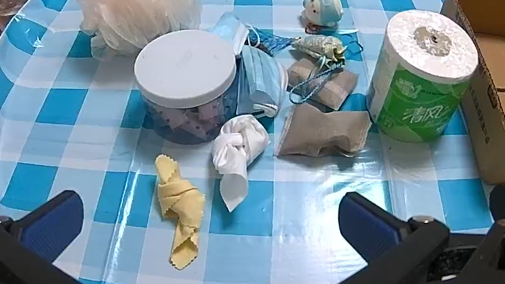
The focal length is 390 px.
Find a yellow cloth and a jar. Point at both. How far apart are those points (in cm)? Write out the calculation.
Yellow cloth: at (182, 212), depth ≈ 33.1 cm
Jar: at (185, 85), depth ≈ 35.8 cm
Difference in the image plane ≈ 11.0 cm
Depth difference = 35.8 - 33.1 = 2.7 cm
Distance = √(difference in the image plane² + depth difference²) = √(11.0² + 2.7²) = 11.3 cm
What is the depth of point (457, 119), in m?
0.39
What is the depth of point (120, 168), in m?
0.39
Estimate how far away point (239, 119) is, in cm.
37.7
